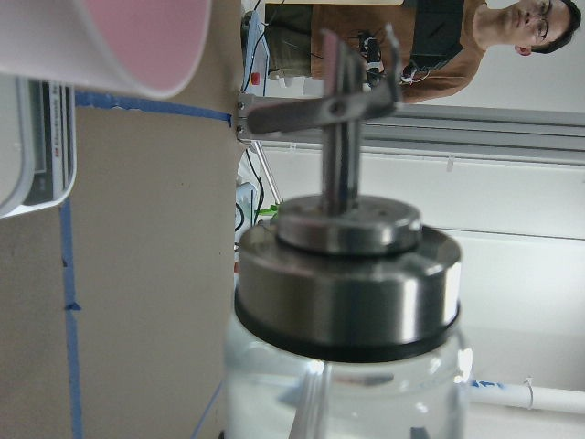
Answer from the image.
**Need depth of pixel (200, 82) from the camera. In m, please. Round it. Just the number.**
0.46

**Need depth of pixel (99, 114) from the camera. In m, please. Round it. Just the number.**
0.28

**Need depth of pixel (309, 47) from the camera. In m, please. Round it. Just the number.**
1.58

